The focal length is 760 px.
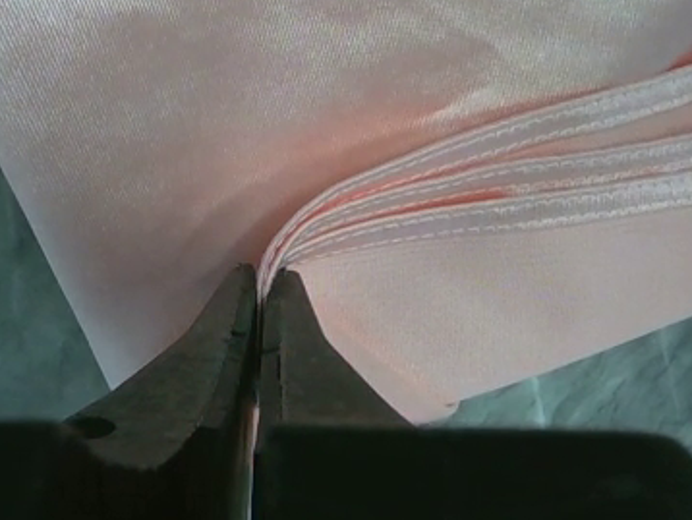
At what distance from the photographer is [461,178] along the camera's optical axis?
0.163 m

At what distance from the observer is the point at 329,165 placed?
0.505 ft

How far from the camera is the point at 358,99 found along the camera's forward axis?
0.150 m

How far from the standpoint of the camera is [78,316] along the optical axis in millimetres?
152

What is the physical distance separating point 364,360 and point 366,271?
23 millimetres

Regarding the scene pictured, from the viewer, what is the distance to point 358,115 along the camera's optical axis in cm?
15.1

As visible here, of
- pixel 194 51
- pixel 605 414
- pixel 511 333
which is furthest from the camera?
pixel 605 414

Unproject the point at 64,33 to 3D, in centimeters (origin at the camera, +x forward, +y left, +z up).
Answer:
(12.4, 4.8, 3.9)

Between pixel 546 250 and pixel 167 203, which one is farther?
pixel 546 250

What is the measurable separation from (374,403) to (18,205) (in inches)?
3.40

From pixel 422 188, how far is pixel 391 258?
17mm

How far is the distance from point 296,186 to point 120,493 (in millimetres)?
112

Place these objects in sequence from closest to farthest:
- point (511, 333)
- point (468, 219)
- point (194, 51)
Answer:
1. point (194, 51)
2. point (468, 219)
3. point (511, 333)

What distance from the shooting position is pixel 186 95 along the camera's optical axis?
0.137 m

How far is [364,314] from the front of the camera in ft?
0.569

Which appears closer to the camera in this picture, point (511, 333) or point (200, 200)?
point (200, 200)

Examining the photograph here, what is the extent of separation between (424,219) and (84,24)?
0.262 ft

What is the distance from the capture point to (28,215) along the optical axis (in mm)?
138

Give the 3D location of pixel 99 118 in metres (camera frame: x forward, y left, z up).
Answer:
(0.133, 0.045, 0.026)

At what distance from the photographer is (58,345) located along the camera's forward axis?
15.4cm

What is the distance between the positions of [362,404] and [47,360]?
9.5cm

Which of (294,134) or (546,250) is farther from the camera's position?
(546,250)

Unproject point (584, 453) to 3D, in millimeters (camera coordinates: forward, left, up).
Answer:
(34, -10, -8)
